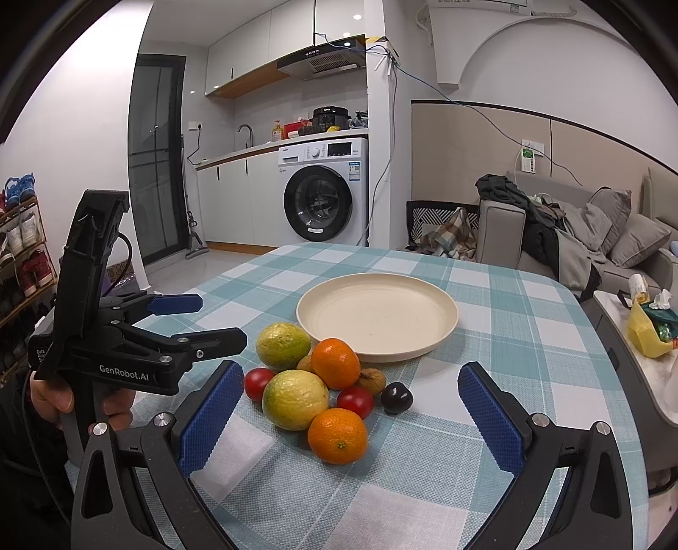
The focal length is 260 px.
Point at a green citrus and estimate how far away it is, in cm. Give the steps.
Location: (283, 345)
Edge pixels: (263, 329), (299, 360)
Span in pixels = sqrt((299 - 263)^2 + (360 - 329)^2) = 48 px
Real span: about 4.4 cm
Depth = focal length * real span / span in pixels = 260 * 4.4 / 48 = 23.8 cm
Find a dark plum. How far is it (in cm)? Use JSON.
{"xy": [396, 398], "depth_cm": 18.8}
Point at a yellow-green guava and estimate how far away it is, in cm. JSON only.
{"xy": [295, 399], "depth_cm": 16.3}
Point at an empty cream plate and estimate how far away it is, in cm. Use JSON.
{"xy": [377, 315], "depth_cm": 33.2}
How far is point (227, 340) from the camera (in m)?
0.155
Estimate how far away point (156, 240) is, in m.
1.853
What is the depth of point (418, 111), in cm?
146.1
